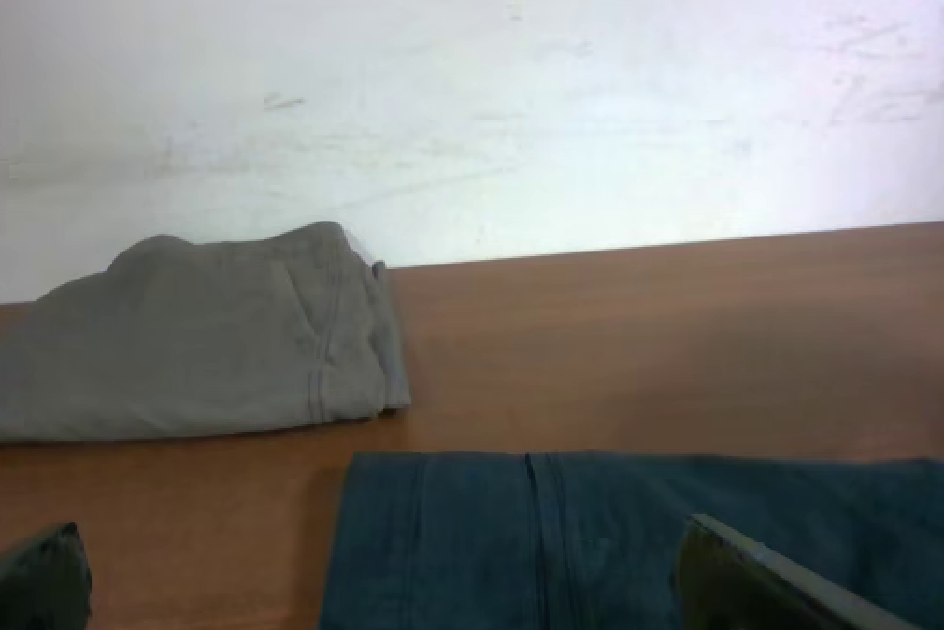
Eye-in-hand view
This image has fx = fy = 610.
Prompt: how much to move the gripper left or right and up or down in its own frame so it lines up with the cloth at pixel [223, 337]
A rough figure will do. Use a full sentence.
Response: In the gripper's frame, pointing the fingers straight at the cloth at pixel [223, 337] calls for a shift of 12 cm left and 13 cm down.

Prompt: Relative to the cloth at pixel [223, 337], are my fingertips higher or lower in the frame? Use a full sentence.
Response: The fingertips are lower in the frame.

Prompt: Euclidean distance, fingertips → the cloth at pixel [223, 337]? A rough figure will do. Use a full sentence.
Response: The gap from the gripper tips to the cloth at pixel [223, 337] is around 39 cm.

